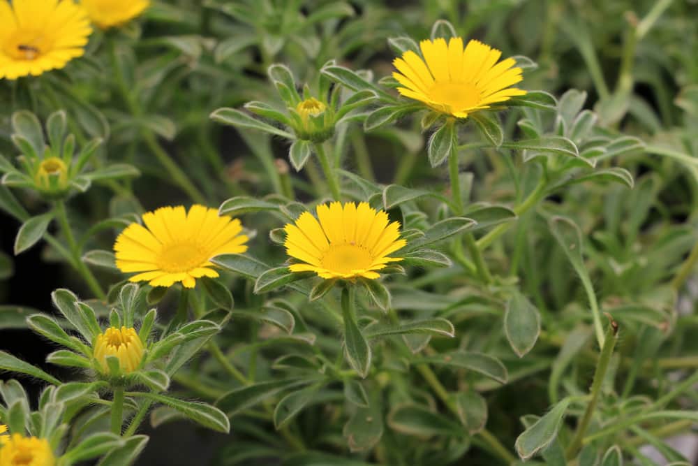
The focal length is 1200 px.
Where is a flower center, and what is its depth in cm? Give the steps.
Pixel: (346, 258)
Edges: (320, 259), (373, 258)
Size in pixels = sqrt((373 - 320)^2 + (259 - 258)^2) = 53 px
Real size: about 1.5 cm
Depth = focal length * real size / size in pixels = 1200 * 1.5 / 53 = 34.0 cm
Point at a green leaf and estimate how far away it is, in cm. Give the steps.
Pixel: (192, 411)
Edges: (131, 392), (229, 425)
Size in pixels = sqrt((229 - 131)^2 + (425 - 392)^2) = 103 px
Real size: about 2.9 cm
Depth = focal length * real size / size in pixels = 1200 * 2.9 / 103 = 33.8 cm
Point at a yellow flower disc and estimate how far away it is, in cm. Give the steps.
Pixel: (178, 244)
Edges: (116, 257), (246, 236)
Size in pixels = sqrt((246 - 116)^2 + (257 - 236)^2) = 132 px
Real size: about 4.0 cm
Depth = focal length * real size / size in pixels = 1200 * 4.0 / 132 = 36.4 cm
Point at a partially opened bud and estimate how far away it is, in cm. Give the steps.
Pixel: (119, 348)
Edges: (94, 344), (142, 353)
Size in pixels = sqrt((142 - 94)^2 + (353 - 344)^2) = 49 px
Real size: about 1.3 cm
Depth = focal length * real size / size in pixels = 1200 * 1.3 / 49 = 31.8 cm
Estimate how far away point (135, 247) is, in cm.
36.1
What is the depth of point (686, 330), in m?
0.470
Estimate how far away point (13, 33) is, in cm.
41.5
